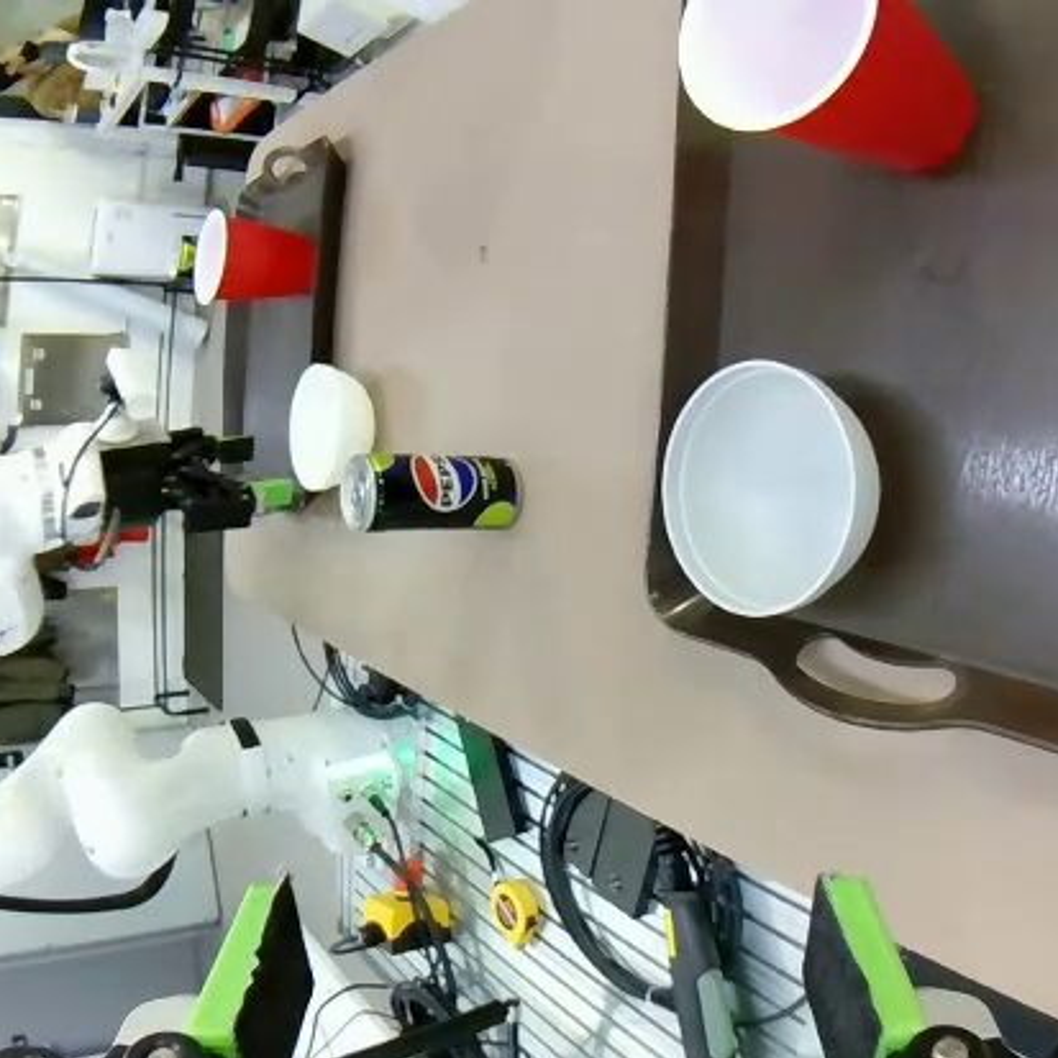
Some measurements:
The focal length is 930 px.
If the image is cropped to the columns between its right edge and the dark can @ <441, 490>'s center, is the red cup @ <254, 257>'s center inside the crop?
no
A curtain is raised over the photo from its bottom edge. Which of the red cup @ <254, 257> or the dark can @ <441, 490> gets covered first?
the dark can
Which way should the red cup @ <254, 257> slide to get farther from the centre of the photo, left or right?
left
